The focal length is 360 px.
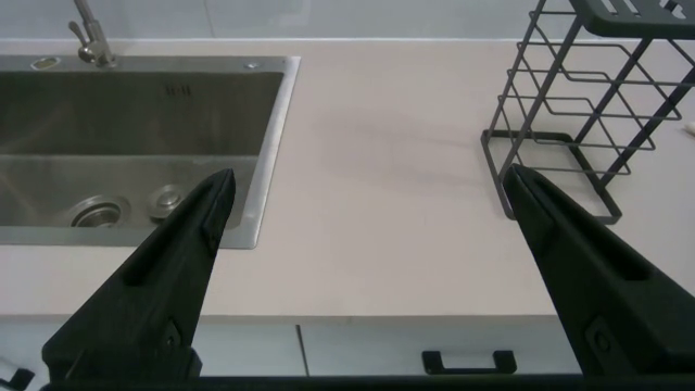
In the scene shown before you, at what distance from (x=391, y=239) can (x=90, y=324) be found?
0.998 feet

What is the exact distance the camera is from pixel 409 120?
507mm

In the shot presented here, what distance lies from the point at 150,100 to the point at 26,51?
0.850 ft

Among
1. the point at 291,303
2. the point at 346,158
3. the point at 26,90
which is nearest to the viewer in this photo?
the point at 291,303

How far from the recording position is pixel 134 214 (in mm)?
591

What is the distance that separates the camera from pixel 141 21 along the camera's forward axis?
66.6 cm

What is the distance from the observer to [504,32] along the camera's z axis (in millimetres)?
725

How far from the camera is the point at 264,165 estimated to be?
1.414 ft

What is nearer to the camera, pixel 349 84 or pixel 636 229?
pixel 636 229

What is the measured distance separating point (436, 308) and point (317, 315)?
101 mm

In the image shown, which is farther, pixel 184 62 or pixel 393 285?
pixel 184 62

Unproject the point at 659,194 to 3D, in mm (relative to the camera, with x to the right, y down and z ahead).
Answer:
(363, -7, 411)

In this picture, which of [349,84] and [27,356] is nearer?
[27,356]

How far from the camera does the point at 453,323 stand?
0.302 meters

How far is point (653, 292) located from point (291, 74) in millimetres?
584

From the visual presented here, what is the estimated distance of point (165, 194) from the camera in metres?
0.601

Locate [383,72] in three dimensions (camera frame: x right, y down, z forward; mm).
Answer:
(63, -220, 609)

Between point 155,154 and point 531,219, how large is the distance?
718 millimetres

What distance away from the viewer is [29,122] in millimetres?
644

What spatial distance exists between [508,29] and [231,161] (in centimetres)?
61.5

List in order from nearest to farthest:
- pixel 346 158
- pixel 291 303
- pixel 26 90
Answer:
pixel 291 303
pixel 346 158
pixel 26 90

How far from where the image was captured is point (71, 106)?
0.626 metres

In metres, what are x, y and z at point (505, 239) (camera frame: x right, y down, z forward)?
(0.160, 0.039, 0.360)
